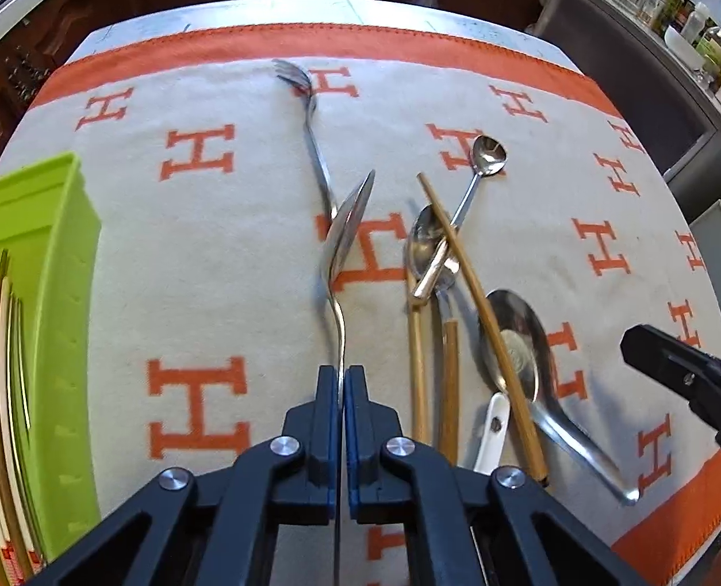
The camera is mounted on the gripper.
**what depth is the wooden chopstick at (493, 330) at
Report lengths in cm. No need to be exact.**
I'd say 15cm.

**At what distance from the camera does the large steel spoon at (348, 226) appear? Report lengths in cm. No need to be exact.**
I'd say 17cm.

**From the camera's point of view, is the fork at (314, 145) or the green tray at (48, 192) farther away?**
The fork sits farther back.

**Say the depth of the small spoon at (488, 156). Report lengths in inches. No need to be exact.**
Maybe 8in.

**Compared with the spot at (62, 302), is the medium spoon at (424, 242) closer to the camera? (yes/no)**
no

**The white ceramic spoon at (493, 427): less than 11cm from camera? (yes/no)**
no

